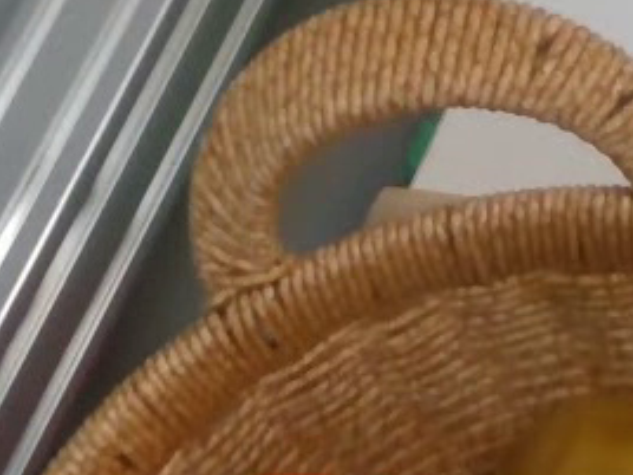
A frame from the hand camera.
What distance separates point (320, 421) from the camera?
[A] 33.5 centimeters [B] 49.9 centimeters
A
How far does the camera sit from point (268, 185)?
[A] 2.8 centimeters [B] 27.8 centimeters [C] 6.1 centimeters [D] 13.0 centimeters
B
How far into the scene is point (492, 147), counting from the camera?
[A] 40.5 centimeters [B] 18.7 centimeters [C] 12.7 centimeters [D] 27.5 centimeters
A
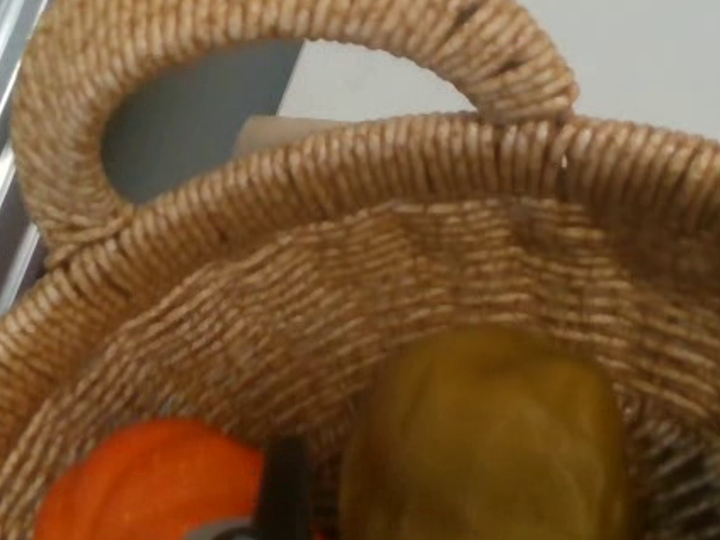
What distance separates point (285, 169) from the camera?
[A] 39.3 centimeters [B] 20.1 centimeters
B
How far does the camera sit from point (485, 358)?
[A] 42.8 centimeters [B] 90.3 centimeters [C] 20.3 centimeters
C
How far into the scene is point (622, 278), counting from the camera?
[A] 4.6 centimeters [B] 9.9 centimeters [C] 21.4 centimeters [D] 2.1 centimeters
C
